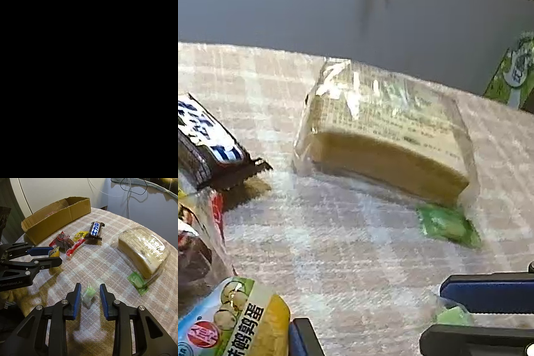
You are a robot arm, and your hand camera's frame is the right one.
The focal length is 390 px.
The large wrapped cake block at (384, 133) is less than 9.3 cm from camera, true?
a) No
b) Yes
a) No

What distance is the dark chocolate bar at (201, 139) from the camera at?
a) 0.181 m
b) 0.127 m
a) 0.181 m

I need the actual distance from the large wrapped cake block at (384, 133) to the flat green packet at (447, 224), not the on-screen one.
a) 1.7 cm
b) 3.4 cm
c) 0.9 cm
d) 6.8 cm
d) 6.8 cm

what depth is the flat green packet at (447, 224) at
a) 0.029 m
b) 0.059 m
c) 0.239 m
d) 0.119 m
c) 0.239 m

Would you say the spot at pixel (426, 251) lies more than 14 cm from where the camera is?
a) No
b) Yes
b) Yes

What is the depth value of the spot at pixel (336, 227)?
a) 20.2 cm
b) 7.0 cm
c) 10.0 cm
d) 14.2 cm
a) 20.2 cm

